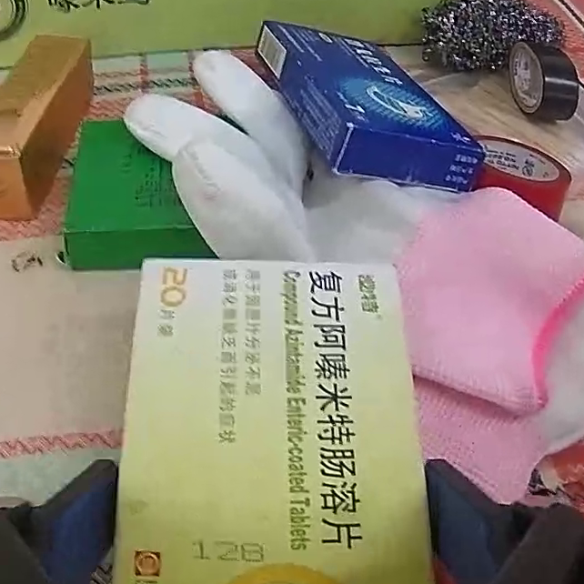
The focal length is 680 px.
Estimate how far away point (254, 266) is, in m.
0.160
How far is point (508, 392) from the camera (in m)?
0.174
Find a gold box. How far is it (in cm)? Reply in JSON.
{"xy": [24, 115], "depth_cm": 21.8}
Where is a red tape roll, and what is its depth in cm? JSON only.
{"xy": [520, 170], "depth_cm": 23.5}
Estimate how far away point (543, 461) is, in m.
0.178
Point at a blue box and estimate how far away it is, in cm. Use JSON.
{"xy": [370, 111], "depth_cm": 21.8}
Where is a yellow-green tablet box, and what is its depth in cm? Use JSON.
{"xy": [269, 402], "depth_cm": 14.0}
